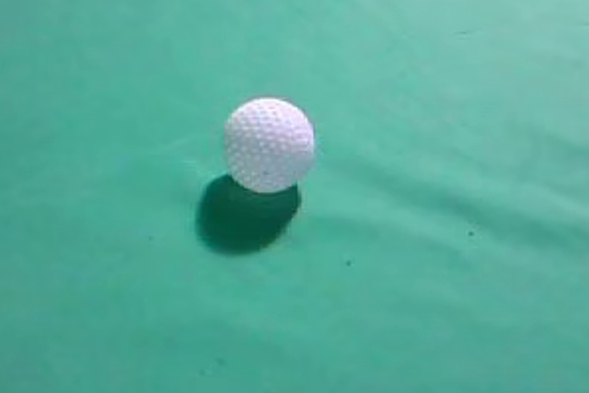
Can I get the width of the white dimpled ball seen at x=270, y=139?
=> 37 millimeters.
